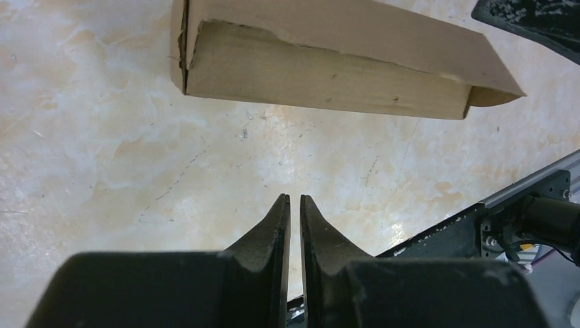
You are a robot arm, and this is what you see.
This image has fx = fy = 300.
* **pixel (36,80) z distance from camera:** 17.0 cm
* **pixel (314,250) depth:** 7.9 cm
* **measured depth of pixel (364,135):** 27.7 cm
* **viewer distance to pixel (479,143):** 34.9 cm
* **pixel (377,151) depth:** 28.7 cm
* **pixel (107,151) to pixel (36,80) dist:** 5.3 cm
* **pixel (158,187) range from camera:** 21.0 cm
